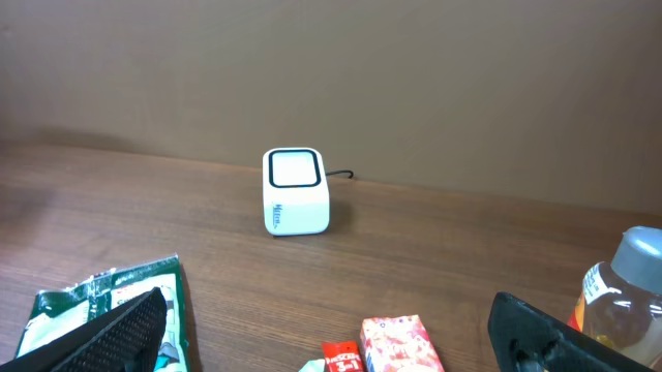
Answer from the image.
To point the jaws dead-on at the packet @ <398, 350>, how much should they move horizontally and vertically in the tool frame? 5.7 cm right, 16.3 cm down
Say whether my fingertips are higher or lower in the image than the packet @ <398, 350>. higher
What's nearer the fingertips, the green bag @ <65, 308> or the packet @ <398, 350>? closer: the packet
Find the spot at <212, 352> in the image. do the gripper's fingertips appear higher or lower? higher
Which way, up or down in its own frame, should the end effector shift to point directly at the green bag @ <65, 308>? down
